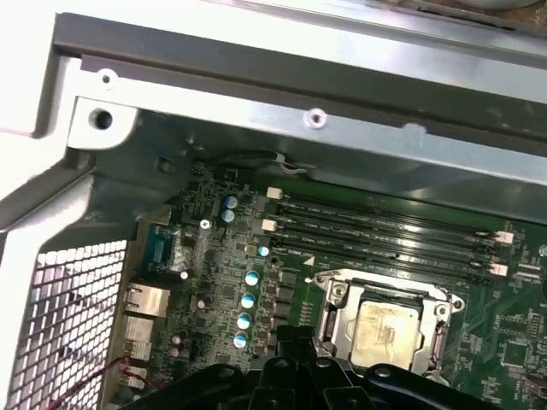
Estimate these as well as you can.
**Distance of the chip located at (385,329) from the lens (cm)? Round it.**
The depth is 22 centimetres.

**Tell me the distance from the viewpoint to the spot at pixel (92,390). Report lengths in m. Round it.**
Somewhere near 0.18 metres.

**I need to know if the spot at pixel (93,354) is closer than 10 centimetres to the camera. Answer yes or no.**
No

